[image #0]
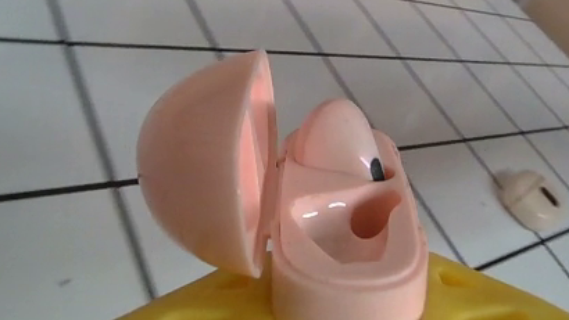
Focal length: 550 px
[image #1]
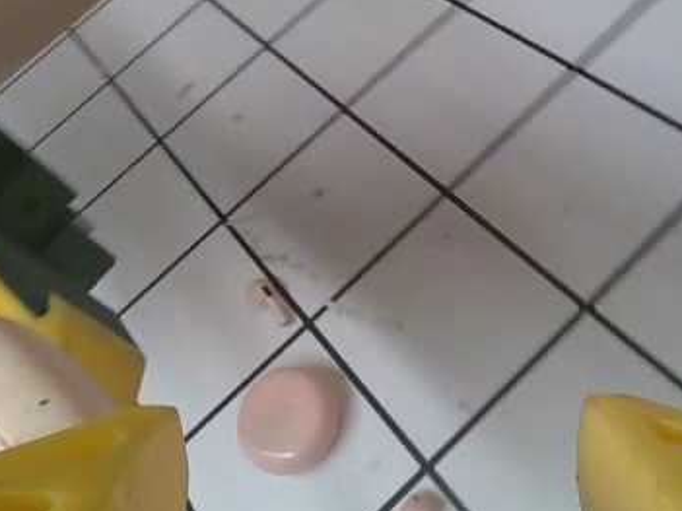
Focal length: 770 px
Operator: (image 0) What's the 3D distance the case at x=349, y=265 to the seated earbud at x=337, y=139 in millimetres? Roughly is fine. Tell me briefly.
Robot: Just about 24 mm.
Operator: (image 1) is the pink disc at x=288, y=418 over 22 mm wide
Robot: yes
